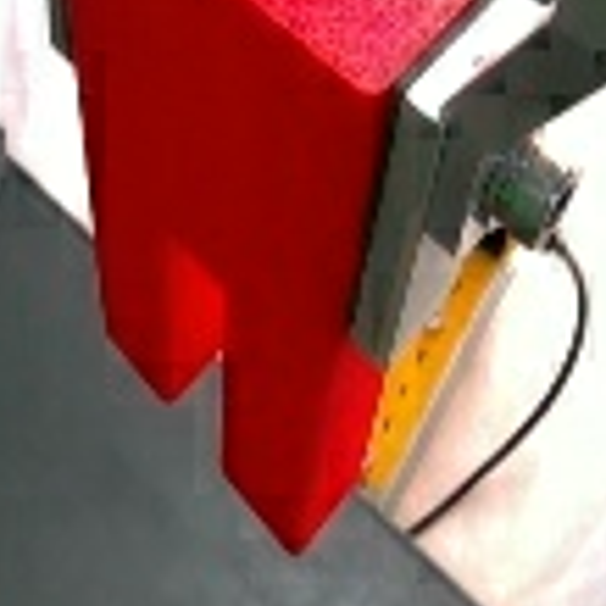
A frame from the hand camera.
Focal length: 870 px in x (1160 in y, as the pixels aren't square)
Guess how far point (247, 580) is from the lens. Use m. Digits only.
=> 0.475
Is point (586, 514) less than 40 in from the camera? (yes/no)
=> yes
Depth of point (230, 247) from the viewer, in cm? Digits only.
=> 14.4
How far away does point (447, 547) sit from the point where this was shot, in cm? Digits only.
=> 58.9
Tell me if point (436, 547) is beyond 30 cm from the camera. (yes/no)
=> yes
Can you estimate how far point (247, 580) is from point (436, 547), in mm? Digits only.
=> 166
